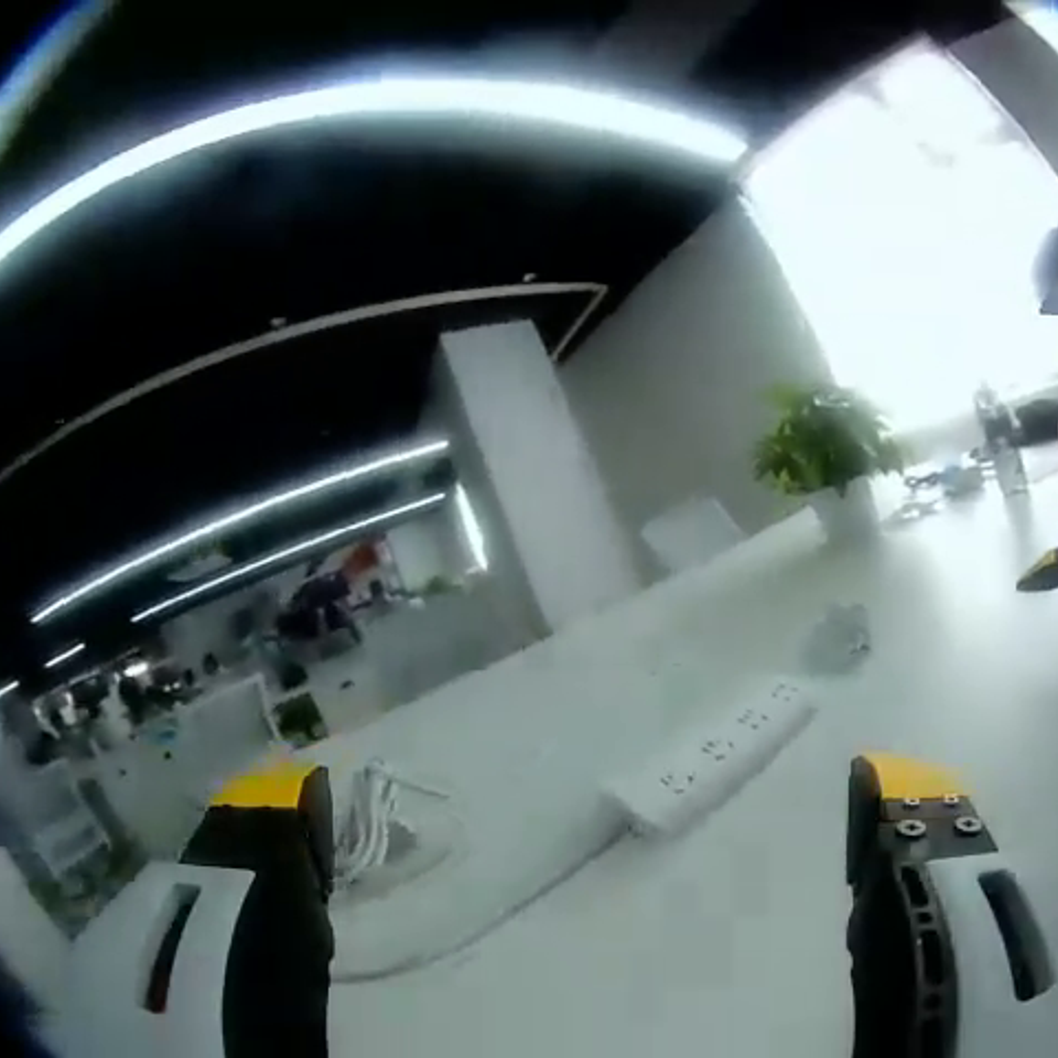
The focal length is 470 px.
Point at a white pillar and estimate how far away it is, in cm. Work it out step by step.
Position in the image: (521, 452)
Opposite edges: (470, 494), (584, 447)
Size in the image = √((584 − 470)² + (494 − 447)²) = 123 px
True size ≈ 79.5 cm
Distance = focal length × true size ÷ size in the image = 470 × 79.5 ÷ 123 = 303.8 cm
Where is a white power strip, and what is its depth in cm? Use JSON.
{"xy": [713, 759], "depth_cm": 32.6}
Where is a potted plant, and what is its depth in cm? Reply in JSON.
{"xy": [829, 439], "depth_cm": 79.8}
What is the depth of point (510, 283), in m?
2.41
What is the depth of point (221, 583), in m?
3.23
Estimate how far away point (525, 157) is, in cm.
150.6
